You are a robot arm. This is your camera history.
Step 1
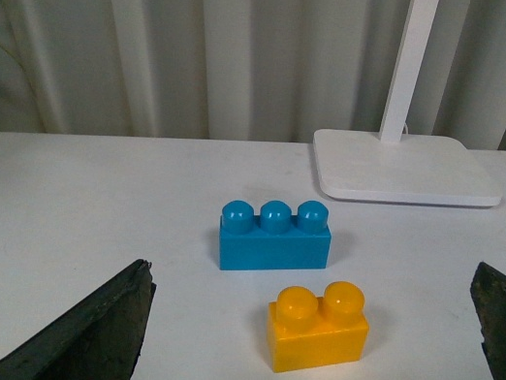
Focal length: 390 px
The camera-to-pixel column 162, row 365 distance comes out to eleven inches.
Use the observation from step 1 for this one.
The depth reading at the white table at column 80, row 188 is eighteen inches.
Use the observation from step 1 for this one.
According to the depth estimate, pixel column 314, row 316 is nine inches from the camera.
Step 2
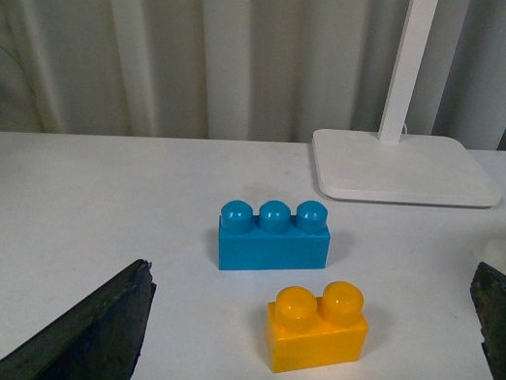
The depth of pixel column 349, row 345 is ten inches.
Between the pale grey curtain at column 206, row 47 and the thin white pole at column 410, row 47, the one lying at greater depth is the pale grey curtain.
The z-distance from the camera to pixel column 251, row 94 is twenty-four inches.
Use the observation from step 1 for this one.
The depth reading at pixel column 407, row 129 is twenty-four inches.
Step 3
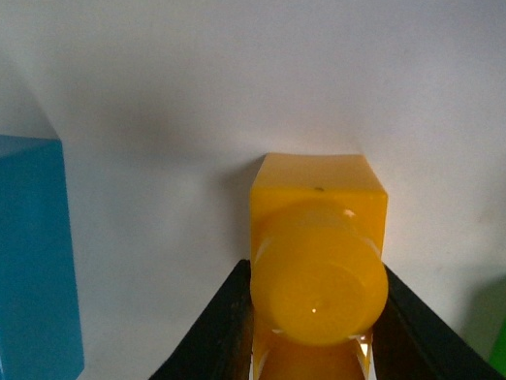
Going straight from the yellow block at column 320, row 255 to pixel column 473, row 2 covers three inches.
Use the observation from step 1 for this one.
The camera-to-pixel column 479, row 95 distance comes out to twenty-three inches.
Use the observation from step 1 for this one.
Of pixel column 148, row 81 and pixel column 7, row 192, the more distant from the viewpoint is pixel column 148, row 81.
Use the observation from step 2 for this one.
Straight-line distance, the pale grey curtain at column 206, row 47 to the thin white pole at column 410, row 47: eleven inches.
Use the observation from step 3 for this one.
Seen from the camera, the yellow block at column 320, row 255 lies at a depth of three inches.
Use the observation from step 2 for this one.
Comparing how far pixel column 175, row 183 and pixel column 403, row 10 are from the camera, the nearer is pixel column 175, row 183.
